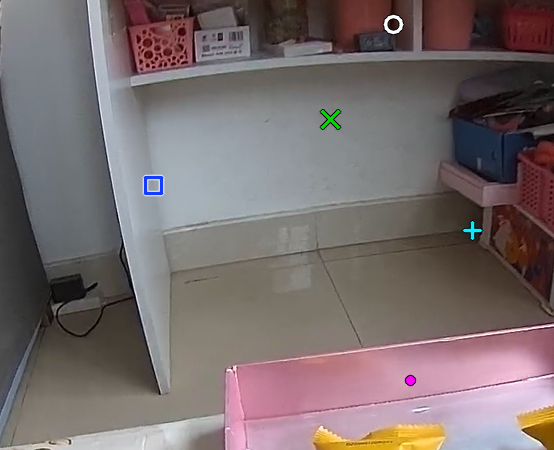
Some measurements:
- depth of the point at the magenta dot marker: 13.8 in.
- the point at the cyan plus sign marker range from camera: 50.6 in.
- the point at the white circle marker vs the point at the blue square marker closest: The point at the white circle marker.
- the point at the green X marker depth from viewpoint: 45.9 in.
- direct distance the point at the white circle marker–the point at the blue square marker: 21.5 in.
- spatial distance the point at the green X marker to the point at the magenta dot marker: 34.5 in.
